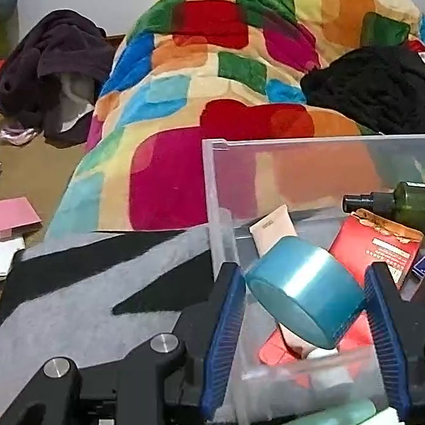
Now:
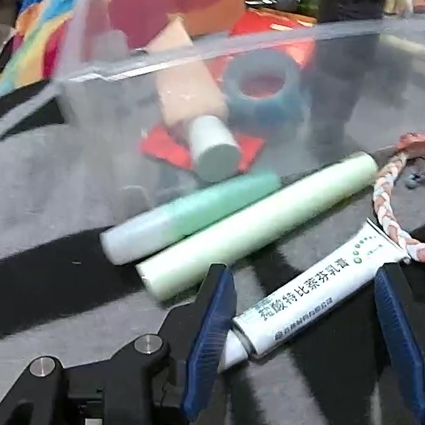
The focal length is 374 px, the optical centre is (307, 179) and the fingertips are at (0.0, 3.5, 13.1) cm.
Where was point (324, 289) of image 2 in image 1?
out of view
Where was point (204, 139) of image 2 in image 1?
[332, 381]
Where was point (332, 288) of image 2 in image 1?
out of view
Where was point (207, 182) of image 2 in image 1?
[319, 405]
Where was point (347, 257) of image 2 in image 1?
out of view
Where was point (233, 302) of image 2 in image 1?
out of view
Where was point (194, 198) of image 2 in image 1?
[310, 420]
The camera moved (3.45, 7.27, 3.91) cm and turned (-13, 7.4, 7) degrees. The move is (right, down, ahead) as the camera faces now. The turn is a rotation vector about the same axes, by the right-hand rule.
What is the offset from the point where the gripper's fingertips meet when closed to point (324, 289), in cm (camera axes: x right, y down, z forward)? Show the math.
In image 1: out of view, so can't triangulate
Depth ≈ 12.0 cm
Right of the camera = (x − centre x) × depth ÷ focal length = (324 − 307) × 12.0 ÷ 374 = 0.5 cm
Down from the camera = (y − centre y) × depth ÷ focal length = (289 − 179) × 12.0 ÷ 374 = 3.5 cm
From the fingertips = (right, down, depth) − fingertips = (0.5, 3.5, 12.0) − (0.0, 3.5, 13.1) = (0.5, 0.0, -1.1) cm
Would closing now pinch that exact spot? yes
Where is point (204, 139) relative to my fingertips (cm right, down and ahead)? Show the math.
In image 1: (332, 381)
Lens distortion: too large to triangulate
Depth ≈ 12.7 cm
Right of the camera = (x − centre x) × depth ÷ focal length = (204 − 307) × 12.7 ÷ 374 = -3.5 cm
Down from the camera = (y − centre y) × depth ÷ focal length = (139 − 179) × 12.7 ÷ 374 = -1.4 cm
From the fingertips = (right, down, depth) − fingertips = (-3.5, -1.4, 12.7) − (0.0, 3.5, 13.1) = (-3.5, -4.9, -0.4) cm
Would closing now pinch that exact spot? no
